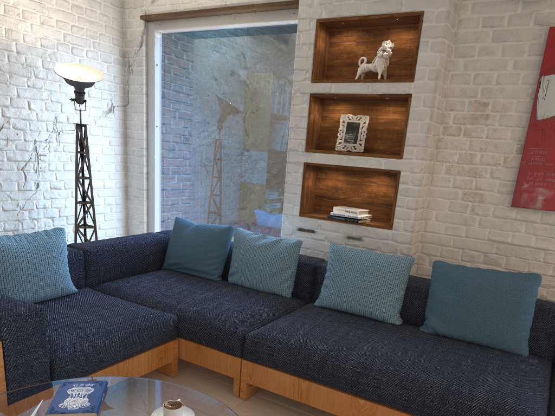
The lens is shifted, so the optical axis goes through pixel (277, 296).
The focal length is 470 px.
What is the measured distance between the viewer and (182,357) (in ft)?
9.09

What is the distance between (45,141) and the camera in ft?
12.0

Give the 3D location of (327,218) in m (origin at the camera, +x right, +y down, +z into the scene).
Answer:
(0.35, -0.53, 3.26)

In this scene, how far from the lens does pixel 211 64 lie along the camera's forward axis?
3791 mm

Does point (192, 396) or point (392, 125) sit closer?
point (192, 396)

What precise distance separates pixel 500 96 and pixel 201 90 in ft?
7.57

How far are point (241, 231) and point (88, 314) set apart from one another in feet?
3.98

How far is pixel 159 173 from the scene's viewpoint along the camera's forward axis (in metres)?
4.32

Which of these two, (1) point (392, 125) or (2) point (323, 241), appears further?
(2) point (323, 241)

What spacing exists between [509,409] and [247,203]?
8.58ft

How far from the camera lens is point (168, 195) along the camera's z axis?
432cm

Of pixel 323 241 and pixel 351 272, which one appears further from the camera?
pixel 323 241

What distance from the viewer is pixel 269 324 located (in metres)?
2.62

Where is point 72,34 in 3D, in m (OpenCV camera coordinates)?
(-1.59, -2.03, 3.68)

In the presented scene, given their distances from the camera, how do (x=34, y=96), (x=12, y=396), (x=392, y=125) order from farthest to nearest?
(x=34, y=96)
(x=392, y=125)
(x=12, y=396)

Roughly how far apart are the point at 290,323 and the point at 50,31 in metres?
2.91

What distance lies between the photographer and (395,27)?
2.94 meters

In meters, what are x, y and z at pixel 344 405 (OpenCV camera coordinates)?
(0.32, 0.53, 2.27)

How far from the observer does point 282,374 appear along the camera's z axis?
2422 mm

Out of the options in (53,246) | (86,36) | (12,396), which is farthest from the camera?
(86,36)

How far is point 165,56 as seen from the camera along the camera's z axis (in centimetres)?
401

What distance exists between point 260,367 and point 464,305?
3.68 ft

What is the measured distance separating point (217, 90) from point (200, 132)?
37 centimetres
